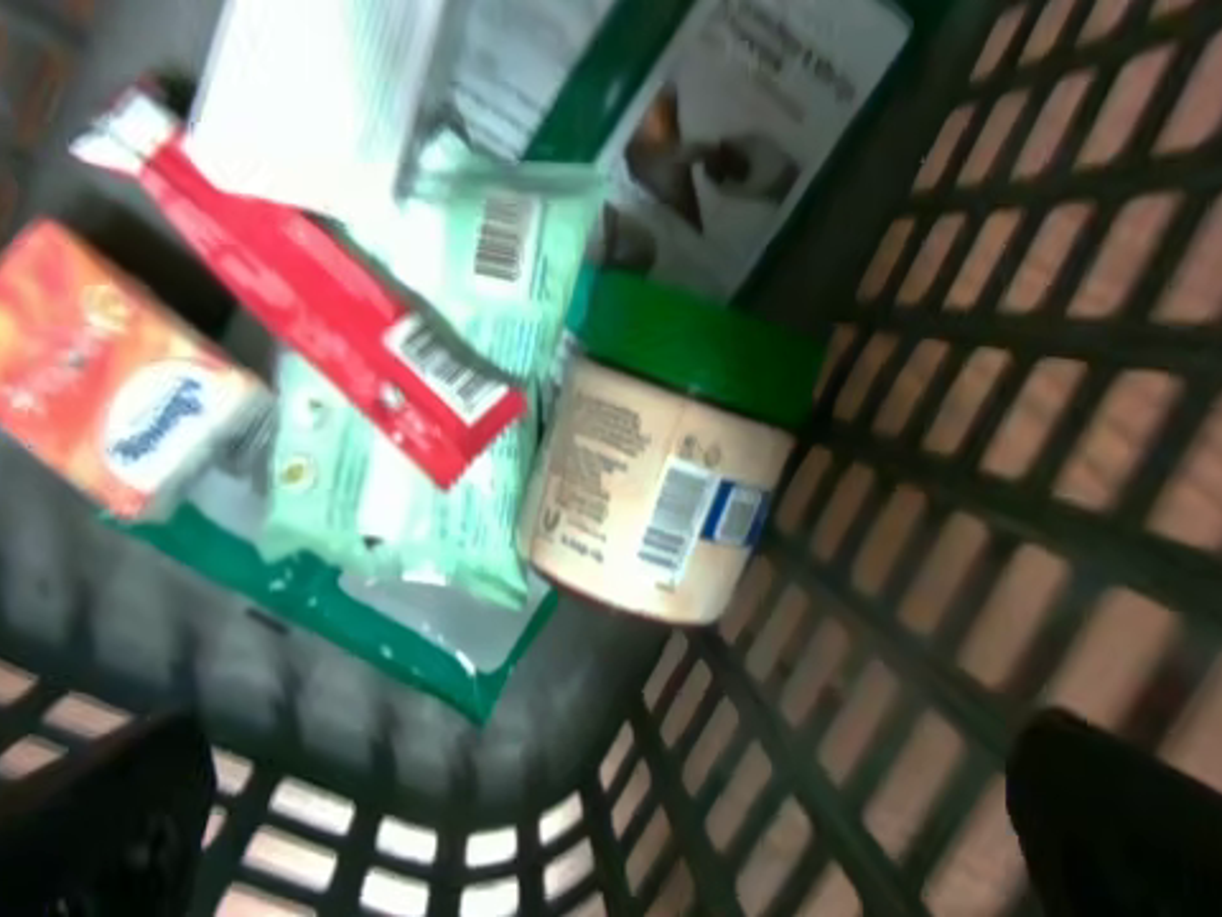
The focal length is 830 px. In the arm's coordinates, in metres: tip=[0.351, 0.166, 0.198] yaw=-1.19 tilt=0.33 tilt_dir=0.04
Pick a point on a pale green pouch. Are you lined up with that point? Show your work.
Pale green pouch: pixel (395, 485)
Where the gripper would land: (545, 515)
Error right in the image ≈ -0.043 m
Error up in the image ≈ 0.004 m
Image right, in the arm's axes = (cos(yaw), sin(yaw)) = (cos(-1.19), sin(-1.19)) = (0.372, -0.928)
Image up, in the arm's axes = (-sin(yaw), cos(yaw)) = (0.928, 0.372)
Move = error right · image right + error up · image up = -0.043 · (0.372, -0.928) + 0.004 · (0.928, 0.372) = (-0.012, 0.041) m
Goal = tip + move = (0.351, 0.166) + (-0.012, 0.041) = (0.339, 0.207) m
Distance to move = √((-0.012)² + 0.041²) = 0.043 m
Lined up (within 0.02 m)? 0.043 ≥ 0.02, so no
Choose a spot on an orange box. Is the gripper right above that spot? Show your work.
Orange box: pixel (92, 383)
Where the gripper would land: (545, 515)
Error right in the image ≈ -0.118 m
Error up in the image ≈ 0.034 m
Image right, in the arm's axes = (cos(yaw), sin(yaw)) = (cos(-1.19), sin(-1.19)) = (0.372, -0.928)
Image up, in the arm's axes = (-sin(yaw), cos(yaw)) = (0.928, 0.372)
Move = error right · image right + error up · image up = -0.118 · (0.372, -0.928) + 0.034 · (0.928, 0.372) = (-0.012, 0.122) m
Goal = tip + move = (0.351, 0.166) + (-0.012, 0.122) = (0.339, 0.288) m
Distance to move = √((-0.012)² + 0.122²) = 0.123 m
Lined up (within 0.02 m)? 0.123 ≥ 0.02, so no
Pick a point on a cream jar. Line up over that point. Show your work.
Cream jar: pixel (660, 472)
Where the gripper would land: (545, 515)
Error right in the image ≈ 0.028 m
Error up in the image ≈ 0.014 m
Image right, in the arm's axes = (cos(yaw), sin(yaw)) = (cos(-1.19), sin(-1.19)) = (0.372, -0.928)
Image up, in the arm's axes = (-sin(yaw), cos(yaw)) = (0.928, 0.372)
Move = error right · image right + error up · image up = 0.028 · (0.372, -0.928) + 0.014 · (0.928, 0.372) = (0.023, -0.021) m
Goal = tip + move = (0.351, 0.166) + (0.023, -0.021) = (0.374, 0.145) m
Distance to move = √(0.023² + (-0.021)²) = 0.031 m
Lined up already (within 0.02 m)? 0.031 ≥ 0.02, so no
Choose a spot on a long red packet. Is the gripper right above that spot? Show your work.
Long red packet: pixel (334, 291)
Where the gripper would land: (545, 515)
Error right in the image ≈ -0.056 m
Error up in the image ≈ 0.058 m
Image right, in the arm's axes = (cos(yaw), sin(yaw)) = (cos(-1.19), sin(-1.19)) = (0.372, -0.928)
Image up, in the arm's axes = (-sin(yaw), cos(yaw)) = (0.928, 0.372)
Move = error right · image right + error up · image up = -0.056 · (0.372, -0.928) + 0.058 · (0.928, 0.372) = (0.033, 0.074) m
Goal = tip + move = (0.351, 0.166) + (0.033, 0.074) = (0.384, 0.240) m
Distance to move = √(0.033² + 0.074²) = 0.081 m
Lined up (within 0.02 m)? 0.081 ≥ 0.02, so no
